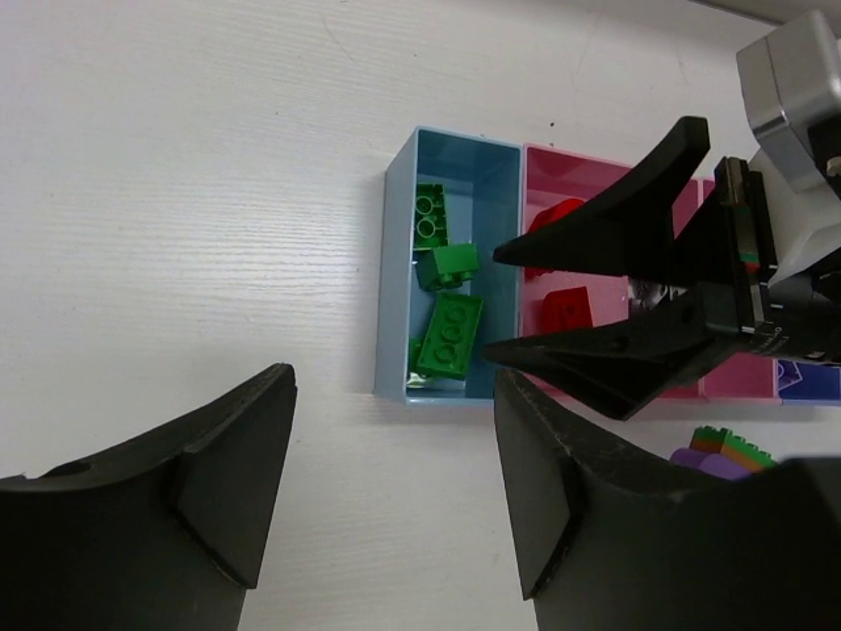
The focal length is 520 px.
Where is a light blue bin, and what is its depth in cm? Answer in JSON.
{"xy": [477, 170], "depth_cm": 37.1}
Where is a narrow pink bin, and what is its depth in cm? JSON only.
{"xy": [556, 176], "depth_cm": 38.6}
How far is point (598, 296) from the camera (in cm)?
42.7
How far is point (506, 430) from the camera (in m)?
0.13
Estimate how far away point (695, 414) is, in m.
0.45
